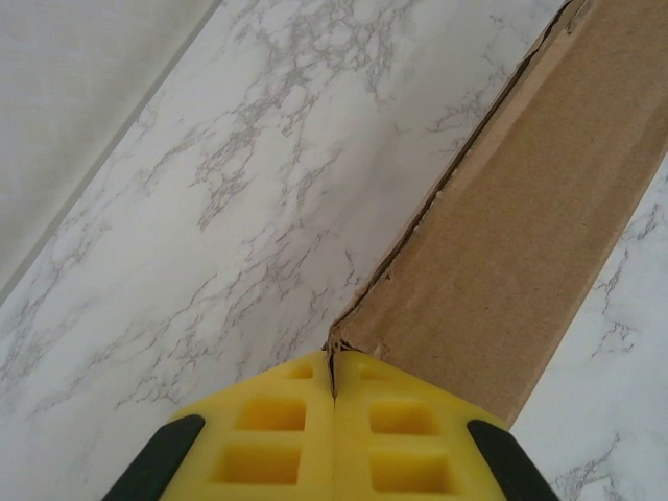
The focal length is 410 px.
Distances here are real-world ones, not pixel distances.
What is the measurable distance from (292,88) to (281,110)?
0.030 metres

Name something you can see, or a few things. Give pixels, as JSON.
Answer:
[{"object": "paper box", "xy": [522, 240]}]

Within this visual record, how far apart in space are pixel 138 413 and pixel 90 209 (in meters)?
0.224

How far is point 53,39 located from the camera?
40.2cm

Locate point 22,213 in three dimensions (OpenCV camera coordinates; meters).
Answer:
(-0.320, -0.036, 0.418)

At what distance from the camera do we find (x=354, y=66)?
40.3cm

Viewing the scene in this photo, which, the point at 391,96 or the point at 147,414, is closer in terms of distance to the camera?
the point at 147,414

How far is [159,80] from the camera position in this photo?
0.487 m

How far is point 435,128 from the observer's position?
0.341m

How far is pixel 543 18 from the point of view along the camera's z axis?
36.4 cm

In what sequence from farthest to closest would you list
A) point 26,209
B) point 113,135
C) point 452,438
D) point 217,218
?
point 113,135 → point 26,209 → point 217,218 → point 452,438

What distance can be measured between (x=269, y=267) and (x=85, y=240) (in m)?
0.206

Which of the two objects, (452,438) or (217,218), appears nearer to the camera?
(452,438)

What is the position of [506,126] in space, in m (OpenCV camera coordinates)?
(0.050, -0.035, 0.118)

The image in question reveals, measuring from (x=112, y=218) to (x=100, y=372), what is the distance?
0.499 ft

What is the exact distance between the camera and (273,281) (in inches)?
12.47

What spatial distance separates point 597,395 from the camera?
0.226m

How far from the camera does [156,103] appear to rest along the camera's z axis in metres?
0.465
